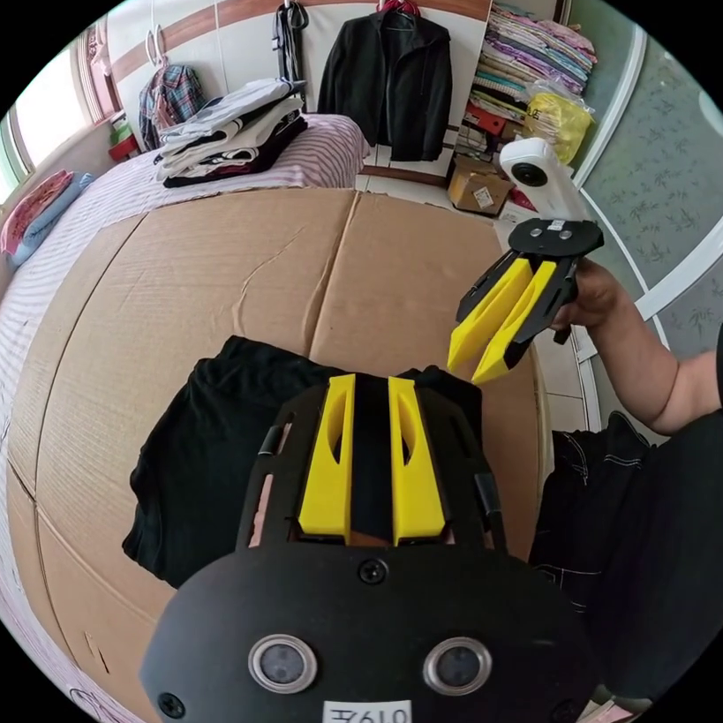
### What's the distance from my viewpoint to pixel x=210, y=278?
359 mm

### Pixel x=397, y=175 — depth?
1748 mm

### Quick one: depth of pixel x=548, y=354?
1125 mm

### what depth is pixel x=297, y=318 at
328 mm

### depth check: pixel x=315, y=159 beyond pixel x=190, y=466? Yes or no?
yes

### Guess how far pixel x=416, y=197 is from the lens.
1693 mm

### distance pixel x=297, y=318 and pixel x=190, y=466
227 mm

